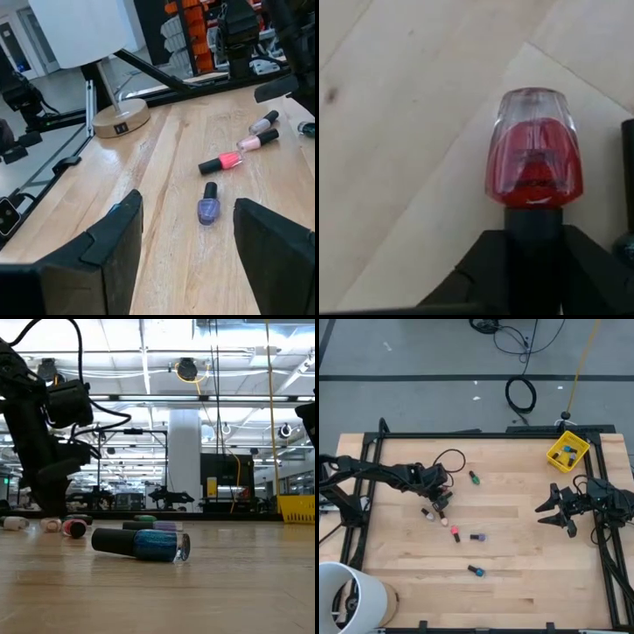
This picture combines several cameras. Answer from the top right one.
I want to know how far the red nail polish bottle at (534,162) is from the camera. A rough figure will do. The distance between the camera and the red nail polish bottle at (534,162) comes out to 9 cm.
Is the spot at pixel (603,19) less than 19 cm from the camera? yes
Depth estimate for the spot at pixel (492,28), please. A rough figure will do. The range from the camera to the spot at pixel (492,28) is 10 cm.
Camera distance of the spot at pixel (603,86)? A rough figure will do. From the viewpoint of this photo, the spot at pixel (603,86) is 10 cm away.
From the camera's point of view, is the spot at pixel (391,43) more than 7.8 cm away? yes
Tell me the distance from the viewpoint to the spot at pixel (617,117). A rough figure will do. The photo places the spot at pixel (617,117) at a depth of 10 cm.
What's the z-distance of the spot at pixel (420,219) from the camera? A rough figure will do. From the lens, the spot at pixel (420,219) is about 10 cm away.
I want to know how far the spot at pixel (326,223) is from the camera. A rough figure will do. The distance between the lens and the spot at pixel (326,223) is 10 cm.
